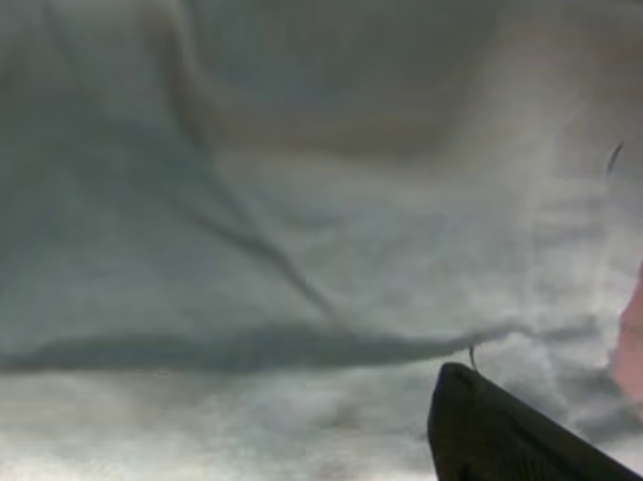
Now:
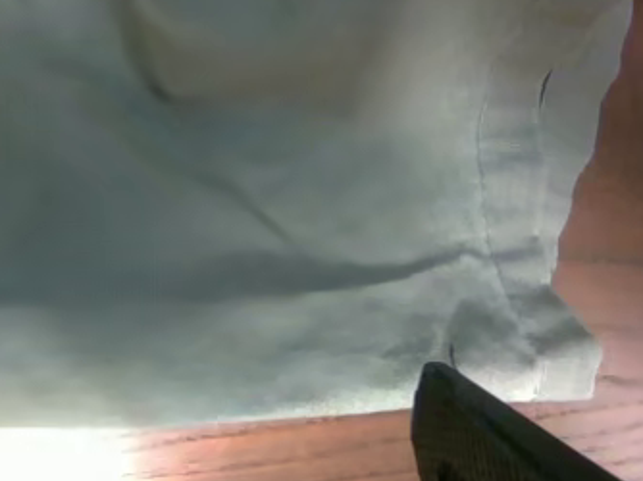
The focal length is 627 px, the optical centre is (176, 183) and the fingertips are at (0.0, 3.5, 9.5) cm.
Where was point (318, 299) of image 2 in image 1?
[355, 374]
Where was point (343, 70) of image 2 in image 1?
[395, 141]
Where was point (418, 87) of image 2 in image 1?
[478, 159]
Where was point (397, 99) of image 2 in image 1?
[454, 170]
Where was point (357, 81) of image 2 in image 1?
[409, 153]
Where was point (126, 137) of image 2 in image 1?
[170, 201]
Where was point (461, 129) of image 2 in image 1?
[518, 203]
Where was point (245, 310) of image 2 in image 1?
[277, 383]
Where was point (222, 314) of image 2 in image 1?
[253, 386]
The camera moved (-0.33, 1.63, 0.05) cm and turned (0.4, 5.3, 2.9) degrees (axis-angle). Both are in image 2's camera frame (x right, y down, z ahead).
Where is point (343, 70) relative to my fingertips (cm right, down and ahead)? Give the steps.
In image 1: (395, 141)
Lens distortion: small
Corrected for the turn = (395, 141) rotated by (-0.4, -5.3, -2.9) degrees = (330, 137)
Disparity in y = 137 - 70 = 67 px
Pixels from centre = 137 - 183 = -46 px
Depth = (focal length · move down - pixels from centre · move ahead) / disparity = (627 · 1.63 - (-46) · 0.05) / 67 = (1022.01 - (-2.3)) / 67 = 1024.31 / 67 = 15.3 cm
Right of the camera = (x - centre x) · depth / focal length = (343 - 176) · 15.3 / 627 = 4.1 cm
Down from the camera = (y - centre y) · depth / focal length = (70 - 183) · 15.3 / 627 = -2.8 cm
From the fingertips = (right, down, depth) - fingertips = (4.1, -2.8, 15.3) - (0.0, 3.5, 9.5) = (4.1, -6.3, 5.8) cm
Between the fingers? no
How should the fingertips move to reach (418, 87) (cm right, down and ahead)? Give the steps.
In image 1: (478, 159)
Lens distortion: small
Corrected for the turn = (478, 159) rotated by (-0.4, -5.3, -2.9) degrees = (408, 151)
Disparity in y = 151 - 87 = 64 px
Pixels from centre = 151 - 183 = -32 px
Depth = (focal length · move down - pixels from centre · move ahead) / disparity = (627 · 1.63 - (-32) · 0.05) / 64 = (1022.01 - (-1.6)) / 64 = 1023.61 / 64 = 16.0 cm
Right of the camera = (x - centre x) · depth / focal length = (418 - 176) · 16.0 / 627 = 6.2 cm
Down from the camera = (y - centre y) · depth / focal length = (87 - 183) · 16.0 / 627 = -2.4 cm
From the fingertips = (right, down, depth) - fingertips = (6.2, -2.4, 16.0) - (0.0, 3.5, 9.5) = (6.2, -5.9, 6.5) cm
Between the fingers? no
